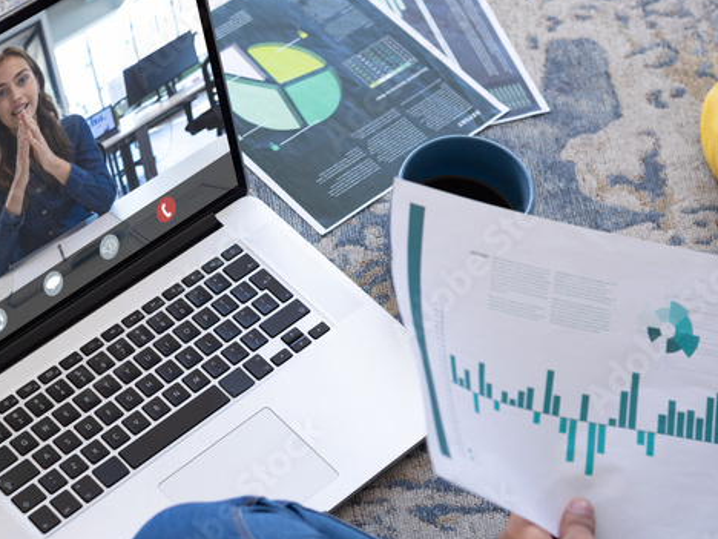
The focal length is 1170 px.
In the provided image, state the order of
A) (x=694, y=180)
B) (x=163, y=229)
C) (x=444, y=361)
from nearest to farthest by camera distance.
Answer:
(x=444, y=361)
(x=163, y=229)
(x=694, y=180)

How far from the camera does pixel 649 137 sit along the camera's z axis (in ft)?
4.04

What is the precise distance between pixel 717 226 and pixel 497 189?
13.3 inches

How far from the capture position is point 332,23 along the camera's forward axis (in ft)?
4.05

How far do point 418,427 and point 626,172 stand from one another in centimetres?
42

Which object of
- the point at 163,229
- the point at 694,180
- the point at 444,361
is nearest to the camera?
the point at 444,361

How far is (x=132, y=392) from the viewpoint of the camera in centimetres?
90

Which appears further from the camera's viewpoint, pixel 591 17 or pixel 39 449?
pixel 591 17

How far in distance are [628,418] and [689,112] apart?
1.89 feet

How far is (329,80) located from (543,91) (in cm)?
23

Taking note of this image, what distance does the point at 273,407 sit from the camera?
908 mm

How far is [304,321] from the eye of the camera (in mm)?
946

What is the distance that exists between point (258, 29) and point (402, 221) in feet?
1.72

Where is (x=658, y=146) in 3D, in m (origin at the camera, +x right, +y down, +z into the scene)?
(0.31, -0.13, 1.23)

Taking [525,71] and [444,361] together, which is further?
[525,71]

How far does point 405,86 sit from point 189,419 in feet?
1.53

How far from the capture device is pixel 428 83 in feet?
3.97

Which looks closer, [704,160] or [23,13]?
[23,13]

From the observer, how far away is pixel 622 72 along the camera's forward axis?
127cm

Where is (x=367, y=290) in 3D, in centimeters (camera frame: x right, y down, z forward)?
(1, 2, 109)

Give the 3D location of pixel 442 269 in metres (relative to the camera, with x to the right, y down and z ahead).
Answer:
(0.05, 0.00, 0.76)

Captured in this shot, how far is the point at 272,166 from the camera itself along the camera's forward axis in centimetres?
113

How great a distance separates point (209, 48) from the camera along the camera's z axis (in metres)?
0.90
